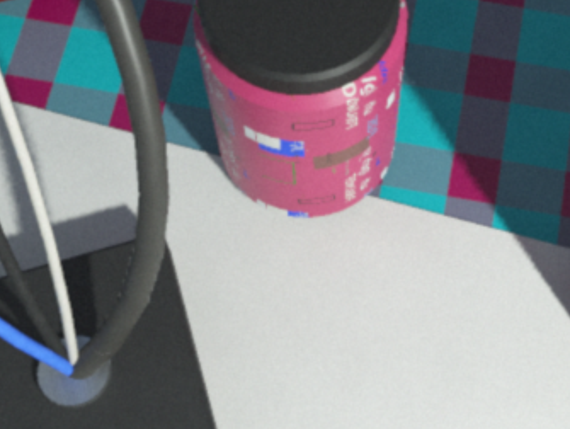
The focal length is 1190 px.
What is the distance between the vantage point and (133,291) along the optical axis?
18.04 inches

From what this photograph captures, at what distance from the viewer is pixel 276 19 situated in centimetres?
43.6

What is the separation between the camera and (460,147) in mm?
567

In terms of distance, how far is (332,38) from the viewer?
0.432 metres

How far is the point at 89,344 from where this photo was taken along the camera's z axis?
48.6 cm

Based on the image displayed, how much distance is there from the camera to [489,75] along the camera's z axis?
0.580 meters

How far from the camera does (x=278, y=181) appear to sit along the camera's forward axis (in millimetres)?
513
